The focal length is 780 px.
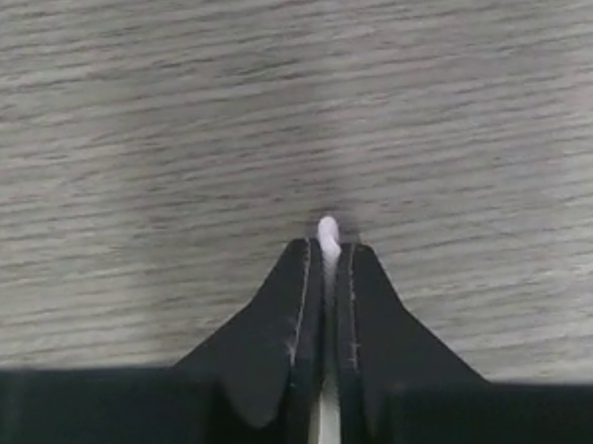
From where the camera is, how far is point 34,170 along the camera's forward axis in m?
0.156

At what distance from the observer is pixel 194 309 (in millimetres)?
158

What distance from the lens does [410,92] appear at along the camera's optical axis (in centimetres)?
15.0

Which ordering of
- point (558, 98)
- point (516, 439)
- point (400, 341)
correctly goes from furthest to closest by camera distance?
point (558, 98), point (400, 341), point (516, 439)

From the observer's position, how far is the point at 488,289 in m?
0.154

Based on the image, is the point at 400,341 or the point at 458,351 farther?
the point at 458,351

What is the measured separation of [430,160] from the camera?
15.1 cm

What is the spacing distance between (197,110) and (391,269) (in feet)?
0.161

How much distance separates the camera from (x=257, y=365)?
0.287ft

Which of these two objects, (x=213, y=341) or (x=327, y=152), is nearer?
(x=213, y=341)

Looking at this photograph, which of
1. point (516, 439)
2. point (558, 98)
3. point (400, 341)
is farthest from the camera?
point (558, 98)

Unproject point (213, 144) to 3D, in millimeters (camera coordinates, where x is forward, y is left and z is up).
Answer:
(153, 16, 15)

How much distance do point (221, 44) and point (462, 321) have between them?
0.072m

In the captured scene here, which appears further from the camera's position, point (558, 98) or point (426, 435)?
point (558, 98)

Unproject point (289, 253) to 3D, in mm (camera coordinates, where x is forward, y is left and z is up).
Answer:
(135, 1, -5)

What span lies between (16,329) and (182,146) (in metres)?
0.050

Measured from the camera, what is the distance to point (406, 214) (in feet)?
0.502

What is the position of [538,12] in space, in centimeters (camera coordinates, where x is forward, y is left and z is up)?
(14.6, -4.7, 4.0)

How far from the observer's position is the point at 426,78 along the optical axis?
14.9 cm

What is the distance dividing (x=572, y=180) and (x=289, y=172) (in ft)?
0.182

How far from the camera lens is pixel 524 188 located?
15.1 cm

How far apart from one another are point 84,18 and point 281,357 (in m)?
0.092

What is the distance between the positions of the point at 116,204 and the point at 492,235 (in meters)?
0.074
